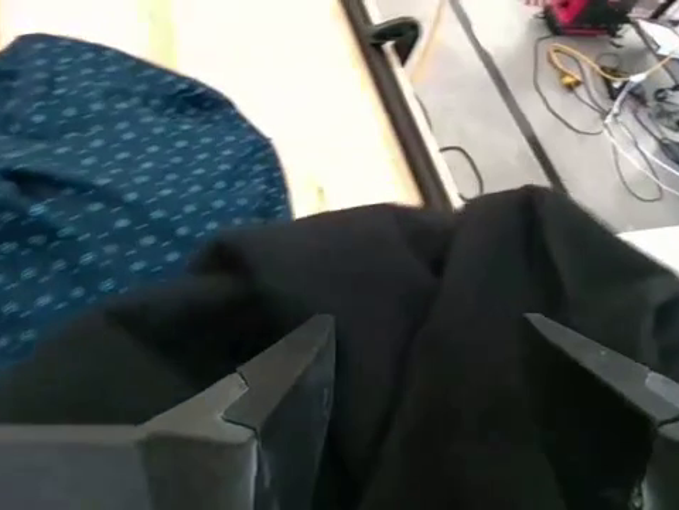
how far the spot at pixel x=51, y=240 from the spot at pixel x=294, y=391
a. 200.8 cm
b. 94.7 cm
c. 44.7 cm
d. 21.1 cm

d. 21.1 cm

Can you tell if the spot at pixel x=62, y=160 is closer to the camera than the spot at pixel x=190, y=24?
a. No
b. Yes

b. Yes

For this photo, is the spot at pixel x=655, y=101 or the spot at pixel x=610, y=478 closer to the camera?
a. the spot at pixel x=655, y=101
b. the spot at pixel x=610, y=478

b. the spot at pixel x=610, y=478

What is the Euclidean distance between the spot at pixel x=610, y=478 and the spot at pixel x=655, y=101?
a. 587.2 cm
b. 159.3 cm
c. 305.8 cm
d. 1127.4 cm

c. 305.8 cm

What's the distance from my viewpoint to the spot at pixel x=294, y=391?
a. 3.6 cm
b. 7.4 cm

b. 7.4 cm

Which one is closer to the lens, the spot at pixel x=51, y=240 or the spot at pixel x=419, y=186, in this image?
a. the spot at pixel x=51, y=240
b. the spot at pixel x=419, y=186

a. the spot at pixel x=51, y=240

